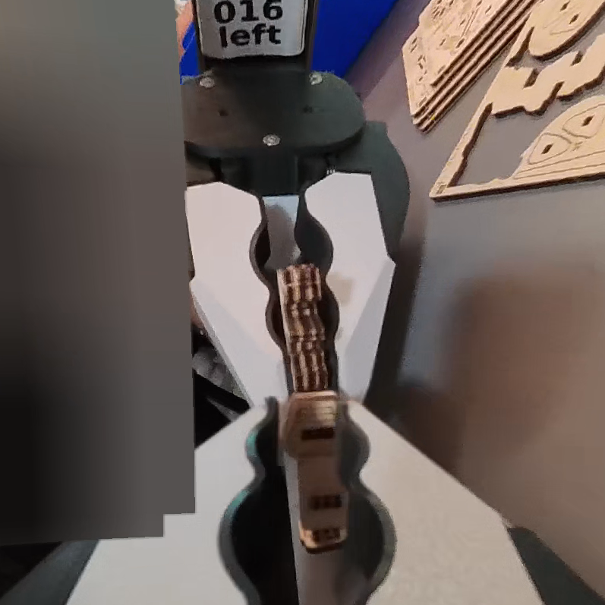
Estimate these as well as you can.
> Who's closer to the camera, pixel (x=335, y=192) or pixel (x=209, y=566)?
pixel (x=209, y=566)
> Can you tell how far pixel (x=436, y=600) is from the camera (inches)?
2.9
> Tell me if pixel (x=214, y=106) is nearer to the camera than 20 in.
Yes
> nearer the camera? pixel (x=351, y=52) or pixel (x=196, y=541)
pixel (x=196, y=541)
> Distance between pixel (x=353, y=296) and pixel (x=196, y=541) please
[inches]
4.5
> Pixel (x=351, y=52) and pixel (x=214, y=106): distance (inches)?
11.5
